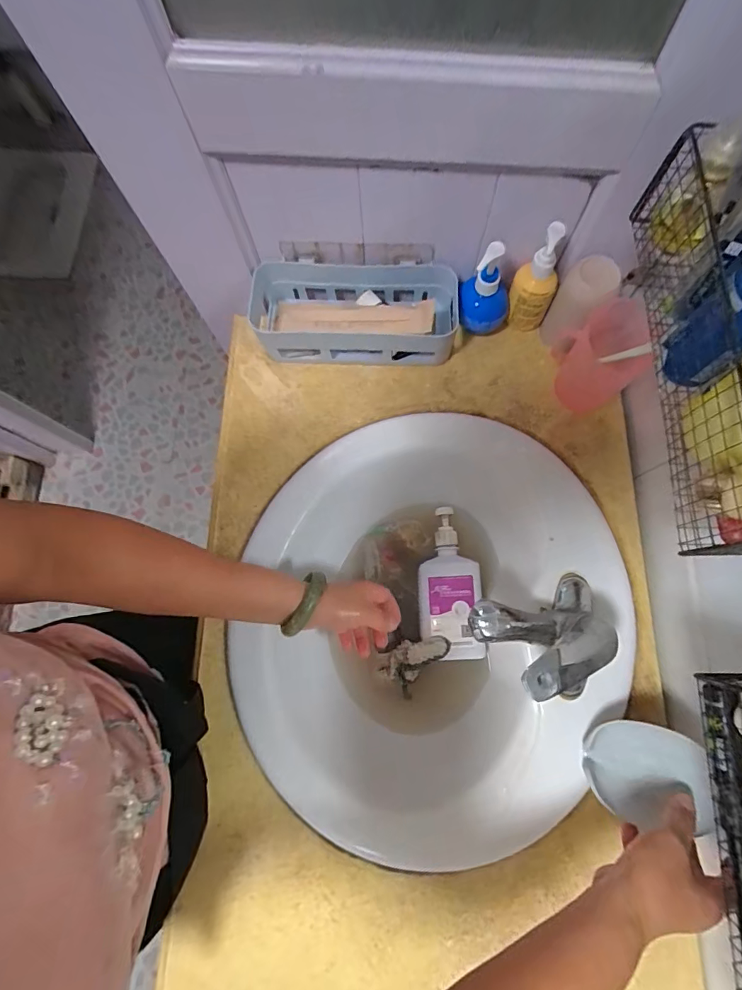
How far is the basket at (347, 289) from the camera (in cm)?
54.4
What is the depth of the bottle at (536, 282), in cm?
51.9
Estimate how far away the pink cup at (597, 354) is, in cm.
51.4
